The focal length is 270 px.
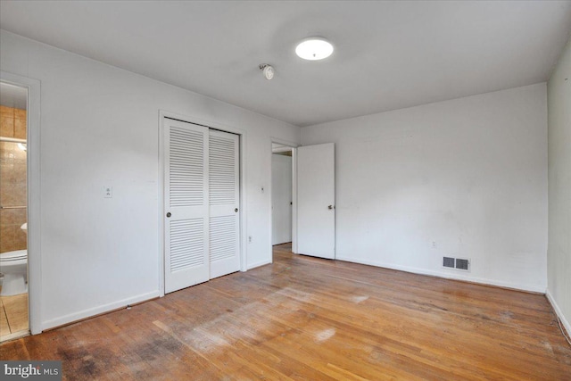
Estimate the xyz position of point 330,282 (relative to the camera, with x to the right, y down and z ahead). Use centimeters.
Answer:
(61, 124, 357)

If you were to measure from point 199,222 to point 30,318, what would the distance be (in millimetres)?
1742

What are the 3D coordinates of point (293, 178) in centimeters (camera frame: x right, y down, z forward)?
(15, -23, 526)

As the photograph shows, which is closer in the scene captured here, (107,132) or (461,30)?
(461,30)

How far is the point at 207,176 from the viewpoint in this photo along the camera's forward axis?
3.62 metres

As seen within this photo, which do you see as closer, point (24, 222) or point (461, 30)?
point (461, 30)

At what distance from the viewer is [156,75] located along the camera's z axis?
290cm

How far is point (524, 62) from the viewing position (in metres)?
2.60

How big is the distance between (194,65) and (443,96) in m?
3.17

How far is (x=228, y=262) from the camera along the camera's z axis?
12.8 feet

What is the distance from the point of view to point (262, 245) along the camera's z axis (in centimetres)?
441

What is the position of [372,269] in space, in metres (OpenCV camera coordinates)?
(1.37, 1.24, 4.19)

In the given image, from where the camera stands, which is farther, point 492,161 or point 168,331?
point 492,161

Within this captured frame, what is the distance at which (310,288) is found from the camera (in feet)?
10.9

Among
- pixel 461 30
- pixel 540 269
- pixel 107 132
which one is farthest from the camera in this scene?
pixel 540 269

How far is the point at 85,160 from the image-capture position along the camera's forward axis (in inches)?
98.3

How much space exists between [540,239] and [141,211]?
4573mm

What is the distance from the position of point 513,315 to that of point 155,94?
14.4ft

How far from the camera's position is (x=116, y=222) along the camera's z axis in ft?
8.80

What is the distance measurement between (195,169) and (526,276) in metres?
4.28

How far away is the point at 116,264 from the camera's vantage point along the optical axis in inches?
106

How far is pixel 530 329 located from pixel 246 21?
11.5 ft

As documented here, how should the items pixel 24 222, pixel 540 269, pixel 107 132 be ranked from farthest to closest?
pixel 24 222
pixel 540 269
pixel 107 132
